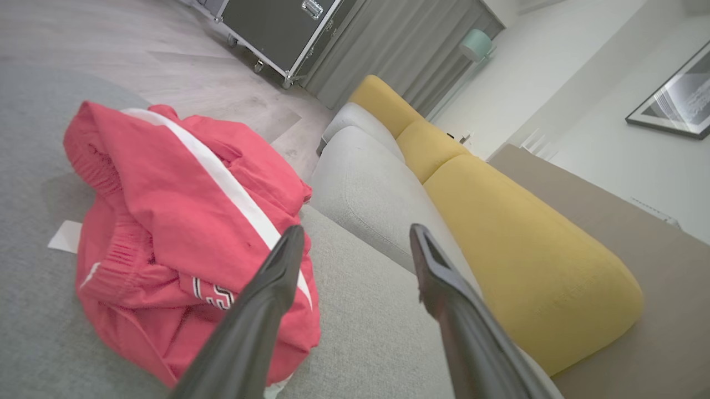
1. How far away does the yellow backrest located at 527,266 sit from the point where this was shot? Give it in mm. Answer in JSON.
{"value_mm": 803}
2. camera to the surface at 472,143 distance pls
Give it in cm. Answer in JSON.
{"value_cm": 210.5}
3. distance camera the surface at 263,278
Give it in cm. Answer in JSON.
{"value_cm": 8.1}
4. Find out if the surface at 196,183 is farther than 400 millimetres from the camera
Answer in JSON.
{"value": false}
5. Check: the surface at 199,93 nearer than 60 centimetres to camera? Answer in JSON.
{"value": false}
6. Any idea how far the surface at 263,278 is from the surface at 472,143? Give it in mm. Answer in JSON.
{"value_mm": 2299}
